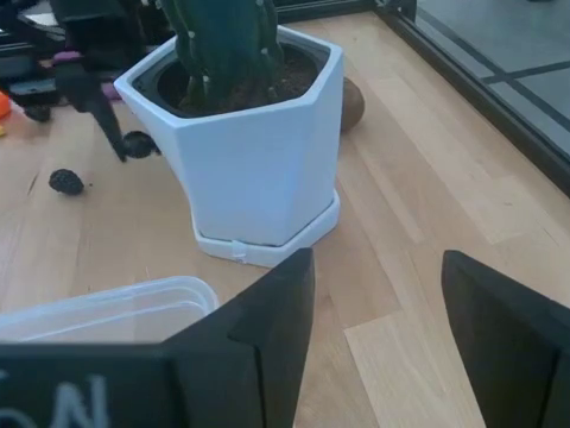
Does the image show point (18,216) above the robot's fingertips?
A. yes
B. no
A.
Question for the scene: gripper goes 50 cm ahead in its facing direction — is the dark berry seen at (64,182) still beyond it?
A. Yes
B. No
B.
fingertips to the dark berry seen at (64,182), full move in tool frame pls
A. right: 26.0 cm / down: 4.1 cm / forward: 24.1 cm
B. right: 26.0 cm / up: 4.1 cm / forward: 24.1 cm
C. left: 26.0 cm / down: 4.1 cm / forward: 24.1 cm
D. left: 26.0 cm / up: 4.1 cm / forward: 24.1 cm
C.
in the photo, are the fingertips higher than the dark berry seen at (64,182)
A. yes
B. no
B.
